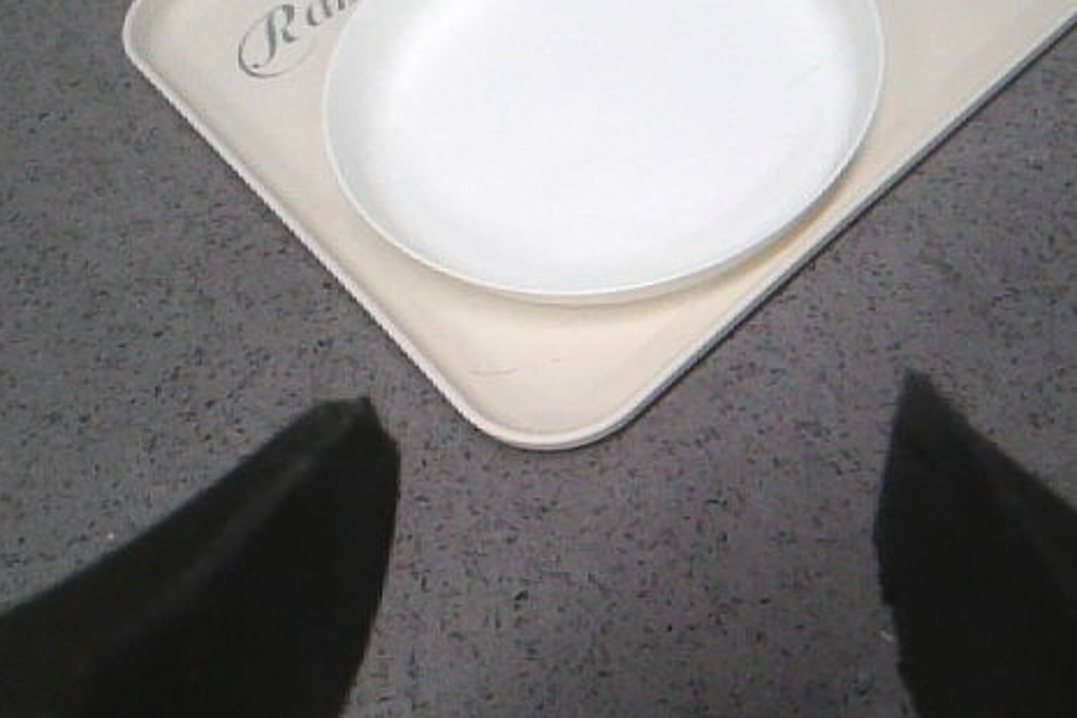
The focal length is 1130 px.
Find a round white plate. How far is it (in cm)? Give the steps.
Location: (617, 77)
Edge pixels: (326, 134), (881, 42)
Span in pixels = √((881 - 326)² + (134 - 42)²) = 563 px
Actual span ≈ 18.1 cm
Depth = focal length × actual span / span in pixels = 1130 × 18.1 / 563 = 36.3 cm
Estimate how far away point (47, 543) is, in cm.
32.0
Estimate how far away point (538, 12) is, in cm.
41.0
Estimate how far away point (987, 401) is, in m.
0.31
